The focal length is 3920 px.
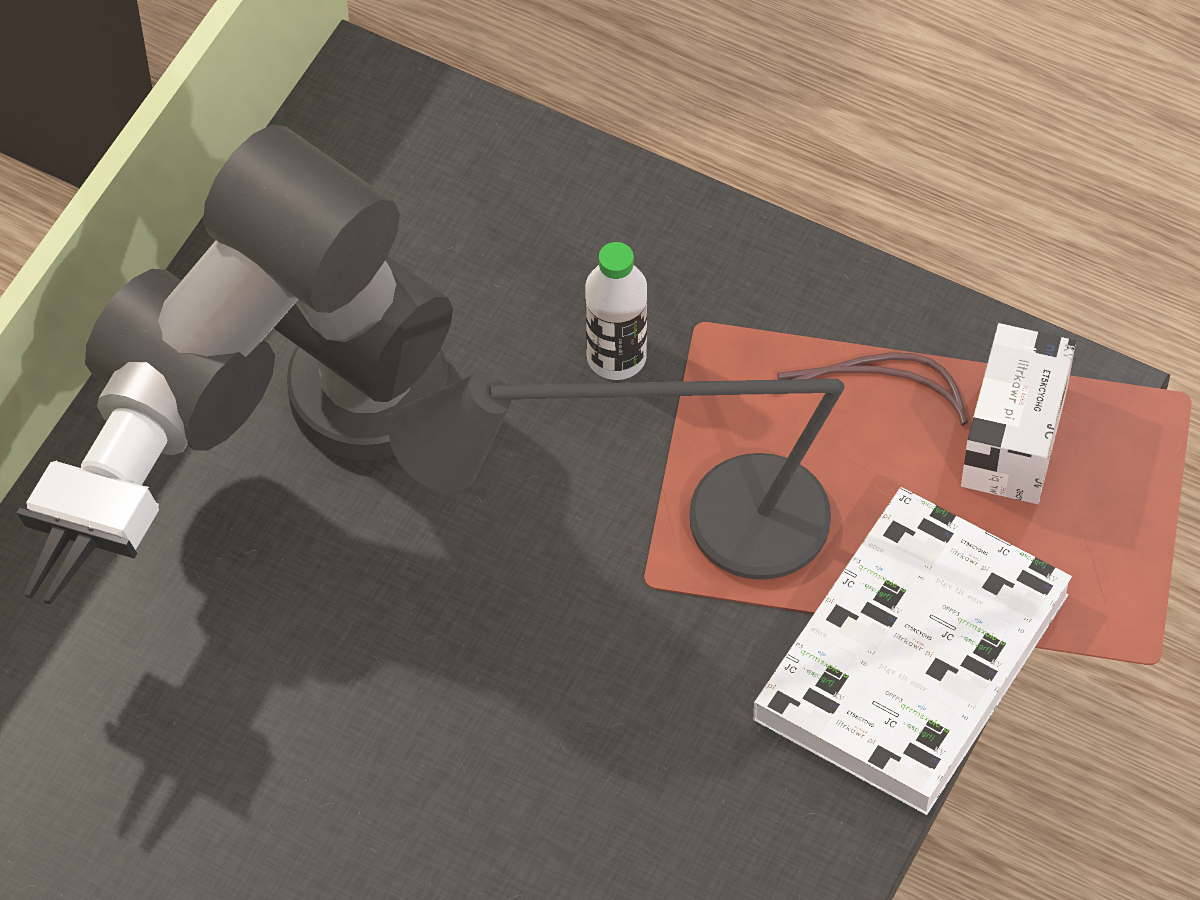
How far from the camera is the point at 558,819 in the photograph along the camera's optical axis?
3.305 metres

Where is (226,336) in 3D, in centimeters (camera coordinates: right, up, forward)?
(-31.0, 9.4, 325.0)

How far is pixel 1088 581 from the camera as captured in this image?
3.417m

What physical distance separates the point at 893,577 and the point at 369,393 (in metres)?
0.479

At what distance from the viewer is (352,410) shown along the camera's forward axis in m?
3.471

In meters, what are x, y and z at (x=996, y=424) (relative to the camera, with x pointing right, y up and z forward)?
(0.345, 0.022, 3.405)

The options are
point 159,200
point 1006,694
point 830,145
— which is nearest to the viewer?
point 159,200

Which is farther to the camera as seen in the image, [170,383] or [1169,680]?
[1169,680]

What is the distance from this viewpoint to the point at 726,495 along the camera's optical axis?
344.3 cm

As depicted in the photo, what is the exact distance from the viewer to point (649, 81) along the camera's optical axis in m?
4.620

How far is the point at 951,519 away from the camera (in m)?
3.411

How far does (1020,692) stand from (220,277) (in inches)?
51.26

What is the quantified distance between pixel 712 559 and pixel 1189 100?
1.417m

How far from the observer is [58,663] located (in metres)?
3.385

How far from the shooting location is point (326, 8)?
3694mm

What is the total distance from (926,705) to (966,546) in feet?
0.526

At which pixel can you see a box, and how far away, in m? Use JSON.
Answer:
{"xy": [1018, 413], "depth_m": 3.411}

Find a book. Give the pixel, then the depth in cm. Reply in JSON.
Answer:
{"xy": [912, 650], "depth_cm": 334.5}

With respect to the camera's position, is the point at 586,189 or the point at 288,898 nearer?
the point at 288,898
